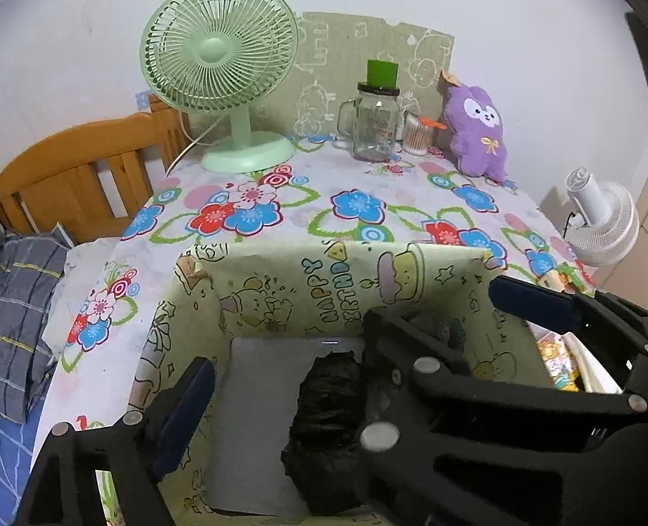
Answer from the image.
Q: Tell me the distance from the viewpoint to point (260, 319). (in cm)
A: 19.1 centimeters
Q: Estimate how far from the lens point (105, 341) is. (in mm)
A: 204 millimeters
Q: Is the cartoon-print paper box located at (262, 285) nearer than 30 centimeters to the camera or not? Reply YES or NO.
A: YES
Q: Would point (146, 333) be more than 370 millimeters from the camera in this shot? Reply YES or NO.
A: NO
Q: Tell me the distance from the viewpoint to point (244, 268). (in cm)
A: 16.2 centimeters
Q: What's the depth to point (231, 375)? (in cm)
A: 18.8 centimeters
